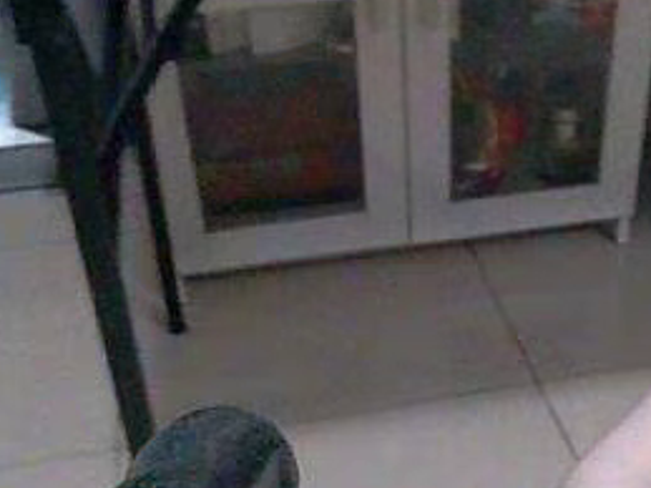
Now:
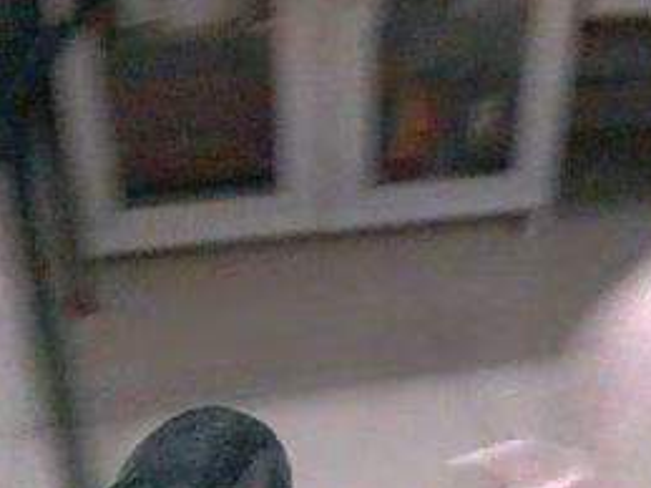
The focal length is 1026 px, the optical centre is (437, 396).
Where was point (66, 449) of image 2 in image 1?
hidden
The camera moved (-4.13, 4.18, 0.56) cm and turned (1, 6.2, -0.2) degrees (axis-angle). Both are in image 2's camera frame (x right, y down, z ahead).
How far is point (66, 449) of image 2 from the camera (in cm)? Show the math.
Match in image 1: hidden, so can't triangulate
Estimated depth ≈ 79.8 cm
